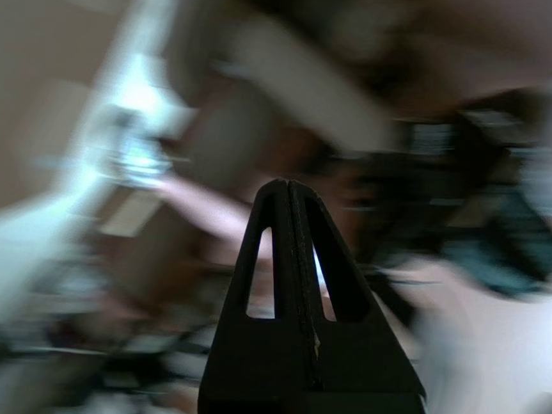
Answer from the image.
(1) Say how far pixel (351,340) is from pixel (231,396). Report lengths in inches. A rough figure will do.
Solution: 1 inch
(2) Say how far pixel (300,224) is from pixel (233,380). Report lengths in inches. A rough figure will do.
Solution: 2 inches
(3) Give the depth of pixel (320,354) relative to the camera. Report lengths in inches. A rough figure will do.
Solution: 3 inches
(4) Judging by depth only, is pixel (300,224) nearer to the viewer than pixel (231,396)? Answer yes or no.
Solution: no
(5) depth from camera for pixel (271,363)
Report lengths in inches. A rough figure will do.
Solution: 3 inches
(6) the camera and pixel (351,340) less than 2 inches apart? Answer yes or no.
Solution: no
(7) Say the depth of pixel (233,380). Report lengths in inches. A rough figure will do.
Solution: 3 inches
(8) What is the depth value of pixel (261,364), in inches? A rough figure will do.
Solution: 3 inches
